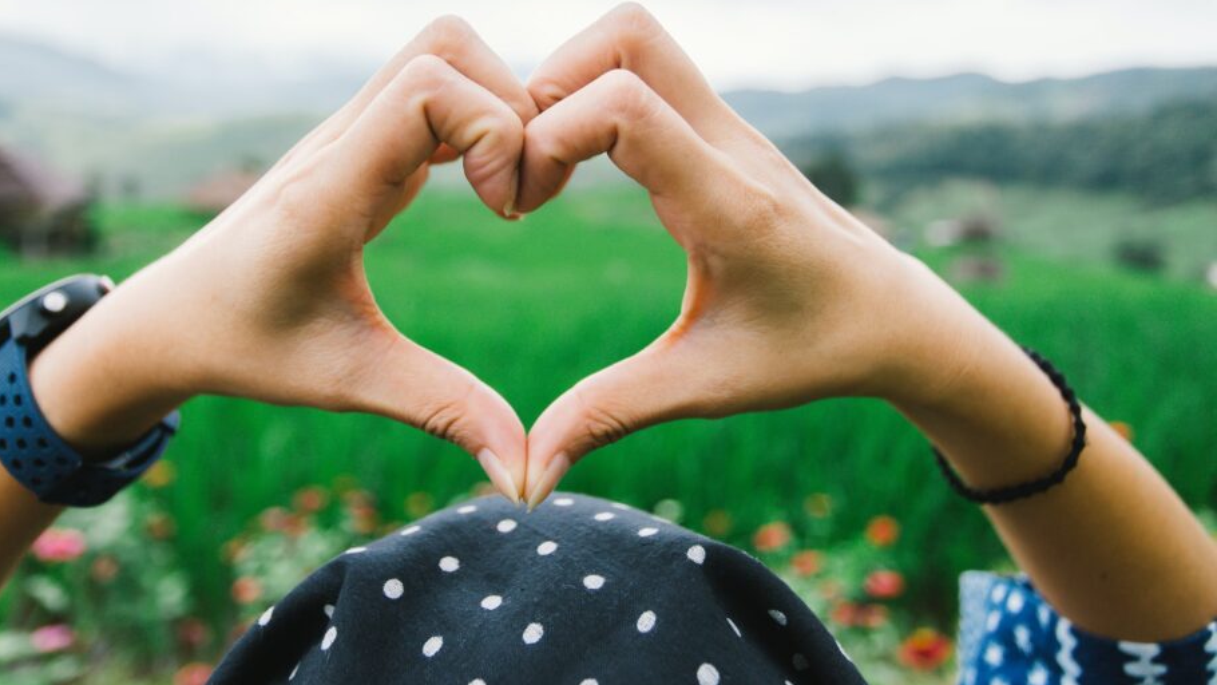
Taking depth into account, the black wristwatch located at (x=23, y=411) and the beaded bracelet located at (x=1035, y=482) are 28.4cm apart.
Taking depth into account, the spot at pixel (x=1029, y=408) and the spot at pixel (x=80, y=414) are 26.3cm apart.
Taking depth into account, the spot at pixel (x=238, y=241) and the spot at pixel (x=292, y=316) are 2.3cm apart.
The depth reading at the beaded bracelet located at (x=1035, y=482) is 34.1cm.
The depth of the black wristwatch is 32.8cm.
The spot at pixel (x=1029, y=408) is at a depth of 33.5cm.
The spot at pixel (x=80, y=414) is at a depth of 32.7cm.
